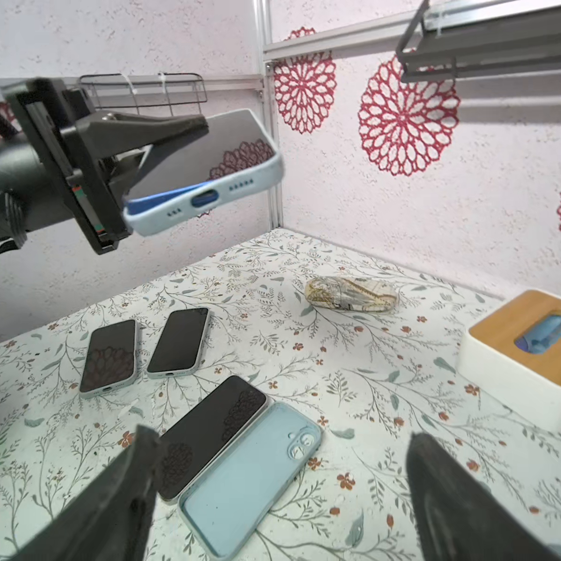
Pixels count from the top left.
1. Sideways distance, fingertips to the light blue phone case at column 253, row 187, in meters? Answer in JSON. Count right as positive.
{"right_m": -0.012}
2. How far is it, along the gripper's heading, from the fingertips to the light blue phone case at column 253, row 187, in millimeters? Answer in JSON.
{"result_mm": 73}
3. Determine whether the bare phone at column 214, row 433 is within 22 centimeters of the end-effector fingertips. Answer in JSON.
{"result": false}
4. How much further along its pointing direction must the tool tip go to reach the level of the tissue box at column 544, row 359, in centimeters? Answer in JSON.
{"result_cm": 20.7}
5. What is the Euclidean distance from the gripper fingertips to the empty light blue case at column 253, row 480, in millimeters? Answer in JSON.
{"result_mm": 270}
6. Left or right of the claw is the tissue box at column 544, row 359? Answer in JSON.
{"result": "right"}
